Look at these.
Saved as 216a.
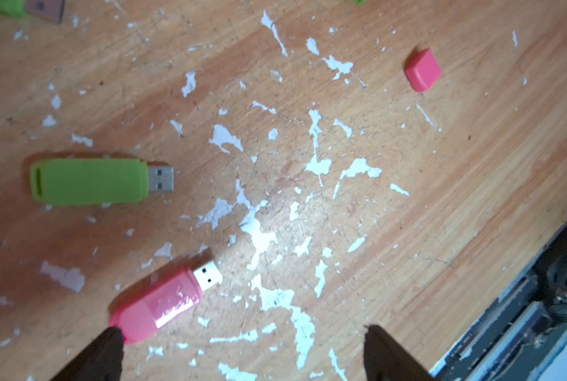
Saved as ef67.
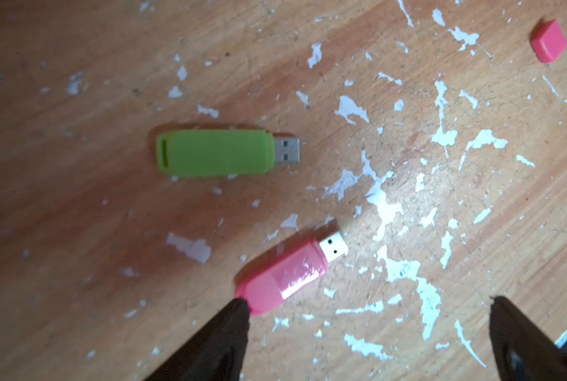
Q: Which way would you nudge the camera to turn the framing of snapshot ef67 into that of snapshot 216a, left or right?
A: right
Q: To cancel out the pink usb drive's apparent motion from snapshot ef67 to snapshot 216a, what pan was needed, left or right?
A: left
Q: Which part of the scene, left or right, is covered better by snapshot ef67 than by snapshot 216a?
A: left
